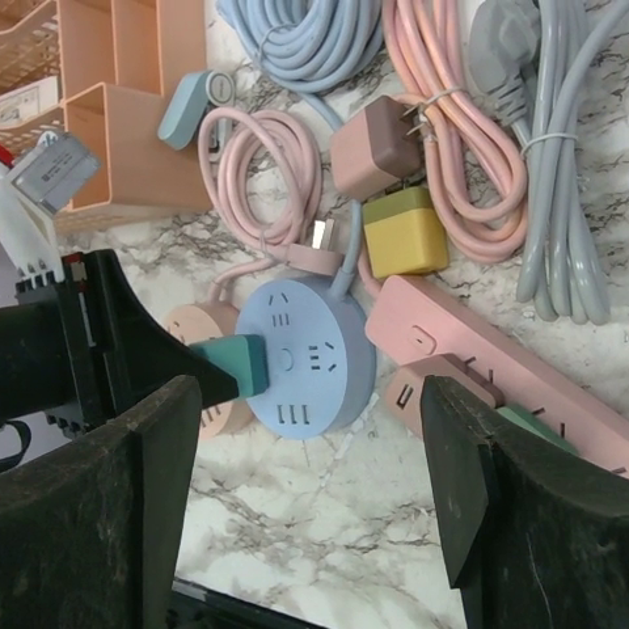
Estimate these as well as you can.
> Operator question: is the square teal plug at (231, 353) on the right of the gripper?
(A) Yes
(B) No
B
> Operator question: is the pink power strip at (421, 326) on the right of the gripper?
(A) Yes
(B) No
A
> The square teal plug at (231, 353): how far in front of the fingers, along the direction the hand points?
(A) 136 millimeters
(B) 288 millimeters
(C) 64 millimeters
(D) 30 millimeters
A
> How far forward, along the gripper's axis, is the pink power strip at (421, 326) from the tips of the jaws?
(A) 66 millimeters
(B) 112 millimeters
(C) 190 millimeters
B
